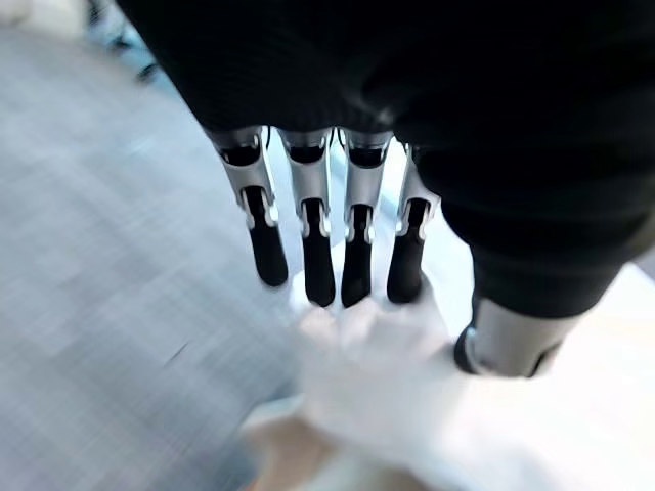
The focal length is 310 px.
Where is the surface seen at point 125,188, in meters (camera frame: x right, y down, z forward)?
(-0.557, -0.176, 0.819)

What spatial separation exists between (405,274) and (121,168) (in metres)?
0.972

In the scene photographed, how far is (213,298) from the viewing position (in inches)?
27.41

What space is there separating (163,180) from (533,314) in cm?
99.5

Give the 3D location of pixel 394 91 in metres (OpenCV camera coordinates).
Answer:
(0.011, -0.031, 0.059)

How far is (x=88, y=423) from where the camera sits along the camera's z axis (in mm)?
454

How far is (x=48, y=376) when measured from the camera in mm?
465

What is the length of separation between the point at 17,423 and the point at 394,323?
56.8 centimetres

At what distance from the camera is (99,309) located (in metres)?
0.570

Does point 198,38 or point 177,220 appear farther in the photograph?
point 177,220

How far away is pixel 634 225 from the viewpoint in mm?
62

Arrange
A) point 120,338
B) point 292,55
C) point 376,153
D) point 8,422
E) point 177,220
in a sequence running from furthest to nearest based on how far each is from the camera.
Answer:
point 177,220 → point 120,338 → point 8,422 → point 376,153 → point 292,55

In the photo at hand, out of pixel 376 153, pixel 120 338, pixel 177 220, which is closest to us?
pixel 376 153

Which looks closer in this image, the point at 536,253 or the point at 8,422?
the point at 536,253

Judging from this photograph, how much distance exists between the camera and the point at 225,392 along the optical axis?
575 mm

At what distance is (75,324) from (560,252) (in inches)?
27.23

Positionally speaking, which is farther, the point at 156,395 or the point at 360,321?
the point at 156,395

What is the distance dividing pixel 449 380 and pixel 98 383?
1.857 feet

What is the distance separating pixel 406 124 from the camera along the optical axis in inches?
2.49

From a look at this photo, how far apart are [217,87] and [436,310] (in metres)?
0.139

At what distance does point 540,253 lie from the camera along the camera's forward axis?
0.220ft

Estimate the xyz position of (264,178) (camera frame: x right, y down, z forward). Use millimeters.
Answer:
(-30, -32, 129)

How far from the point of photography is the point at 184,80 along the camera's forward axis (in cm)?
7.4
